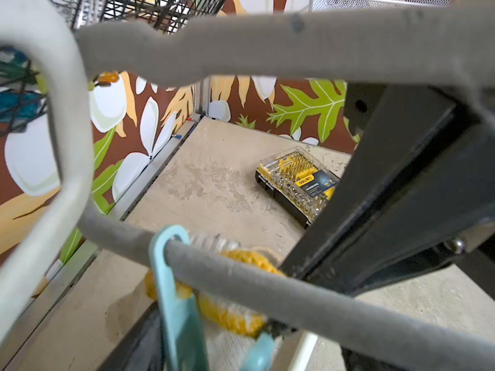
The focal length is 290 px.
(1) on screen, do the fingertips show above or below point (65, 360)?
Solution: Above.
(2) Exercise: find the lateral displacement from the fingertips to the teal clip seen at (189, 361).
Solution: Left by 2.1 centimetres.
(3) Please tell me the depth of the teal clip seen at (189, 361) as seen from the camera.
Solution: 8.8 centimetres.
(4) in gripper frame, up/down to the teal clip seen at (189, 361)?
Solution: Down by 0.4 centimetres.
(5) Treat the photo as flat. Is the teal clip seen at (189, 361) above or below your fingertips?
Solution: Below.
